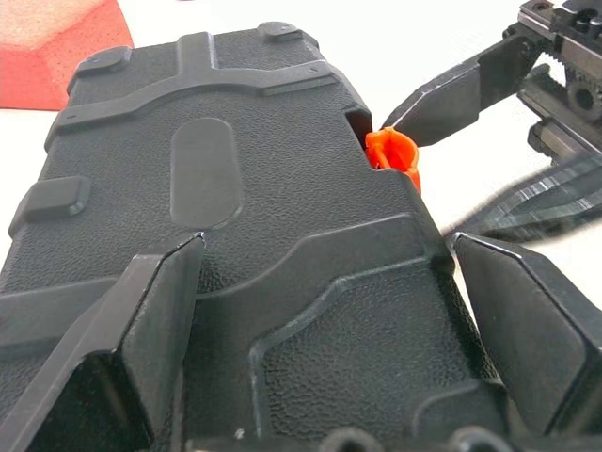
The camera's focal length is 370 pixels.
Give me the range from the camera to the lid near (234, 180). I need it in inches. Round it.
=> 5 in
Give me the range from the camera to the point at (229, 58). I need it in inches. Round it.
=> 7 in
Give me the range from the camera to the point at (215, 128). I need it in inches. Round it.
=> 6 in
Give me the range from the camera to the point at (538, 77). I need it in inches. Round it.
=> 6 in
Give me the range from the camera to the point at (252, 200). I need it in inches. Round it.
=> 5 in
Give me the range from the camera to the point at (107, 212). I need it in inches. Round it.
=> 5 in
